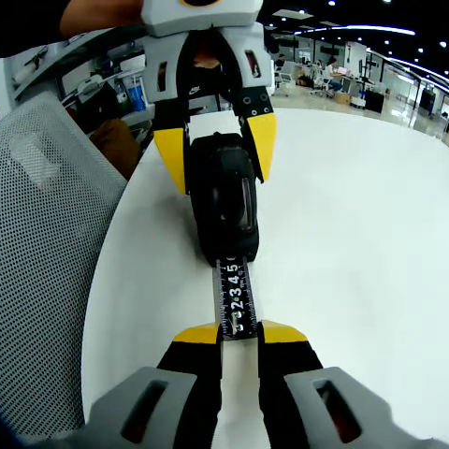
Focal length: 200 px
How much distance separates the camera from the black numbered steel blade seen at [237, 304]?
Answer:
About 0.128 metres.
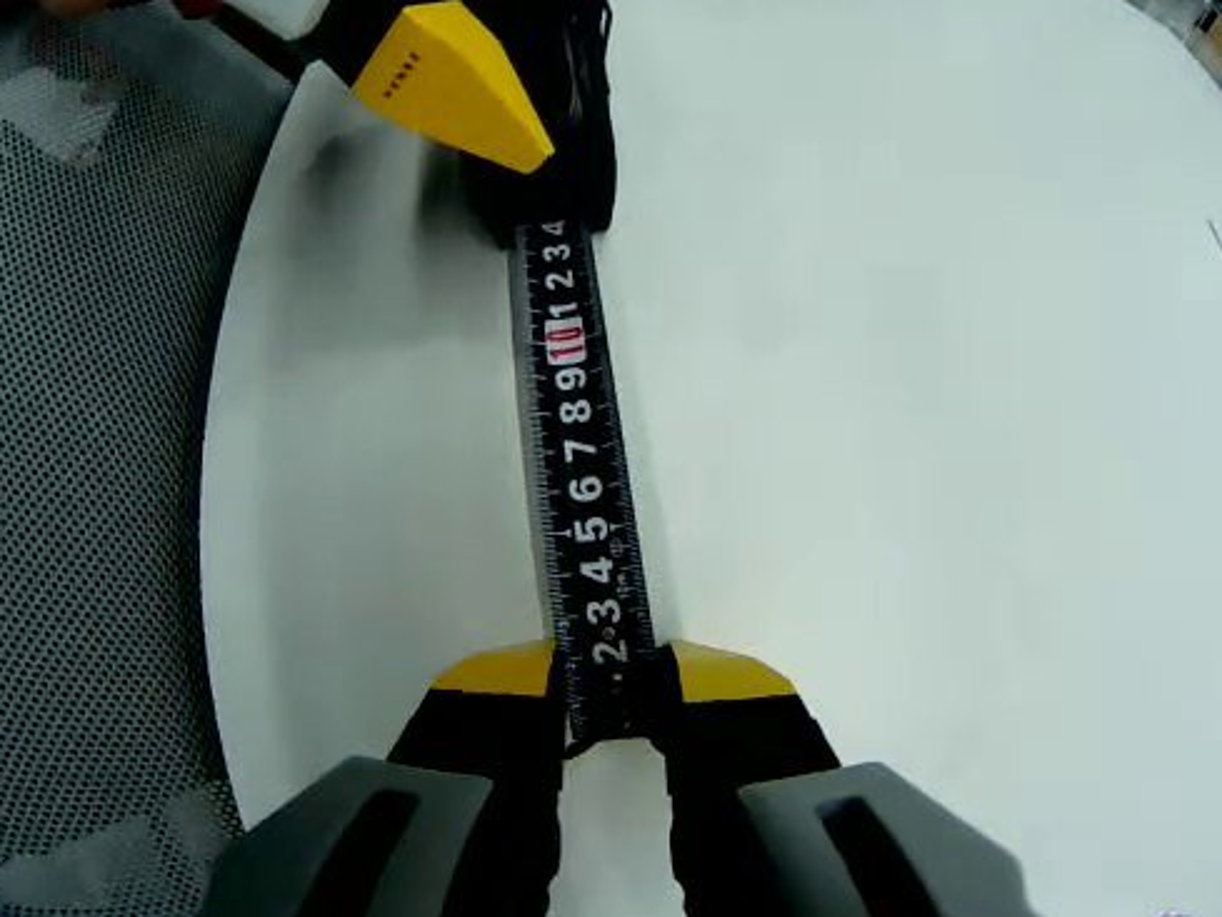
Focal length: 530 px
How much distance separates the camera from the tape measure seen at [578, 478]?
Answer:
About 0.129 metres.
